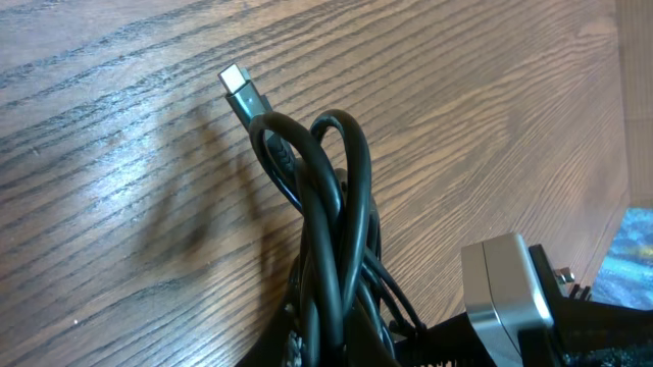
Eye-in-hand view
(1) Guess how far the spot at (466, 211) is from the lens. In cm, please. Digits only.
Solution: 31.3
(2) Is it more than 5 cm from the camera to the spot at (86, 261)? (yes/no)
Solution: Yes.
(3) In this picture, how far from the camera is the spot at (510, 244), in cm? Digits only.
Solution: 12.4
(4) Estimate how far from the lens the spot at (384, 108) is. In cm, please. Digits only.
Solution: 23.9
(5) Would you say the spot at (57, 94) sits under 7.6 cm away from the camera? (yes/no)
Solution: No.
